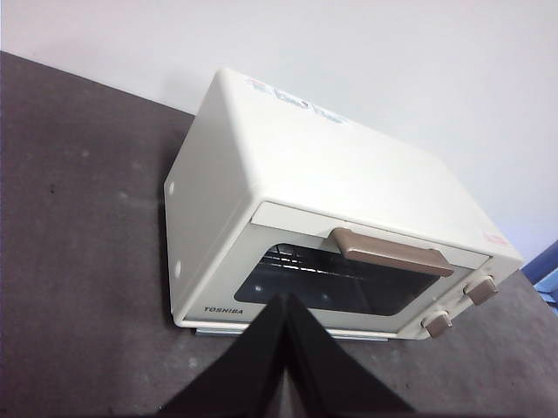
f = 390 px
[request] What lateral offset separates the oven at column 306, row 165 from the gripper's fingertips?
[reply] 1.7 cm right.
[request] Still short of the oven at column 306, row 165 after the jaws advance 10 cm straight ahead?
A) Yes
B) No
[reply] A
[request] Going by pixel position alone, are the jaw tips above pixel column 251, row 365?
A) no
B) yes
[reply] B
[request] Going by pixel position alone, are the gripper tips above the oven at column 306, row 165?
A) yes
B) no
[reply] B
